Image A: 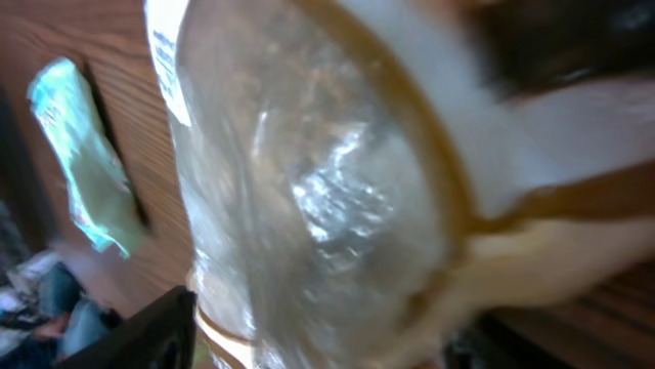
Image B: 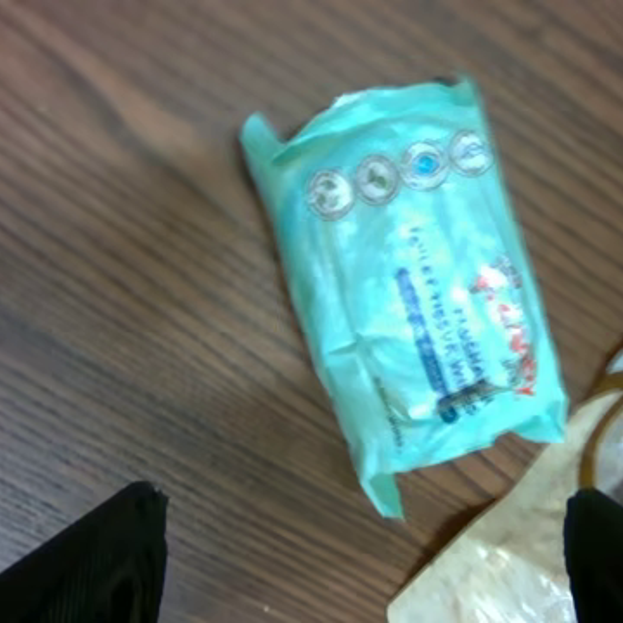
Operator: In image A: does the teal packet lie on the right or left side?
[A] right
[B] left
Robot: [B] left
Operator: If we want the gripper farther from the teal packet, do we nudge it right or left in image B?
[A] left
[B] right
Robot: [A] left
